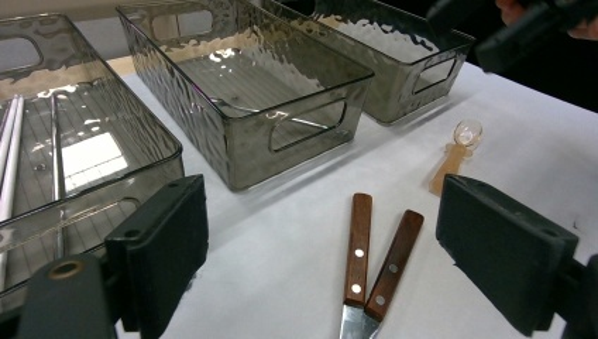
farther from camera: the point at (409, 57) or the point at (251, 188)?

the point at (409, 57)

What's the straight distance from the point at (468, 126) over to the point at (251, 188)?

11.0in

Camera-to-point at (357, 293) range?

7.7in

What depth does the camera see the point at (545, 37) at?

7.3in

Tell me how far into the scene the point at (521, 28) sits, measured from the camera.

7.1in

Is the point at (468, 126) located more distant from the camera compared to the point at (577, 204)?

yes

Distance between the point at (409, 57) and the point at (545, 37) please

11.2in

